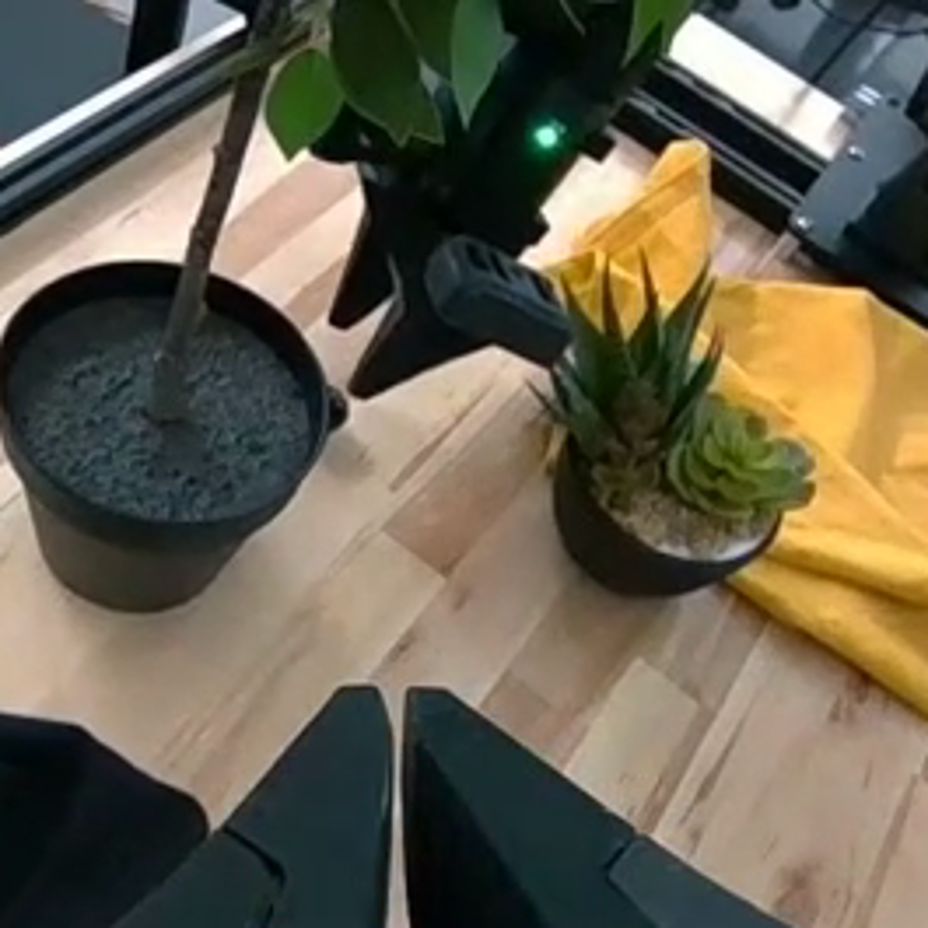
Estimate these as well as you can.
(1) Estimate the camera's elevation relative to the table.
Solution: The camera is at 41.6 cm.
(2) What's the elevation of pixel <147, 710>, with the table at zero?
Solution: Its height is 0.0 cm.
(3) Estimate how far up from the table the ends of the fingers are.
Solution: The drop is 31.9 cm.
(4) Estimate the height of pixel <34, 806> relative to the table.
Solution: Its height is 2.4 cm.
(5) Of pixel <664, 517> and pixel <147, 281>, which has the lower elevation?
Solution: Pixel <664, 517> is lower.
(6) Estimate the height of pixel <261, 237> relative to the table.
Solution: It's 0.0 cm up.
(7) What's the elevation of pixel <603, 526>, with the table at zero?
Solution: It's 4.4 cm up.
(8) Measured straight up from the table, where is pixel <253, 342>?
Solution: Its height is 8.4 cm.
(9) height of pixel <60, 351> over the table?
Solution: Its height is 8.2 cm.
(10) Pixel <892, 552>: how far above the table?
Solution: Its height is 2.0 cm.
